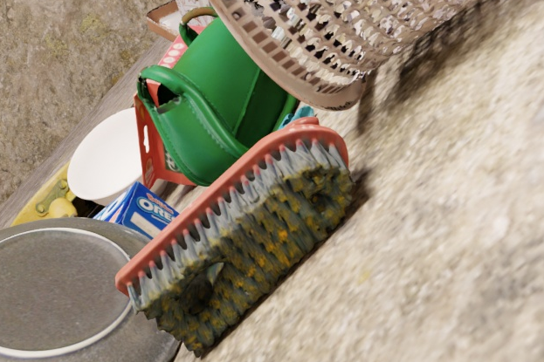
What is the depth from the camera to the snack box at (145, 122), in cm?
73.6
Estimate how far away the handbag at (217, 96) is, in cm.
64.0
